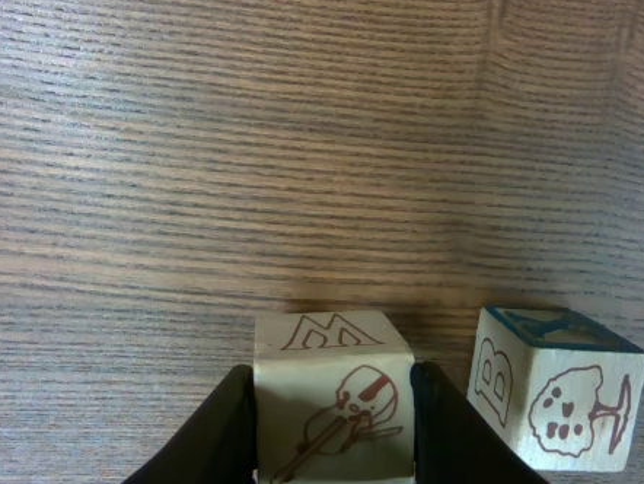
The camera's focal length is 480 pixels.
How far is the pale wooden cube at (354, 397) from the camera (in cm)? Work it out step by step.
Physical span ≈ 2.9 cm
Endpoints: (257, 397), (413, 397)
Span in the image = 413 - 257 = 156 px
Distance from the camera = focal length · physical span / span in the image = 480 · 2.9 / 156 = 8.9 cm
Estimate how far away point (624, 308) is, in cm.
13.8
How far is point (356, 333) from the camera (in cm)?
9.9
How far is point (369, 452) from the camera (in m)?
0.087
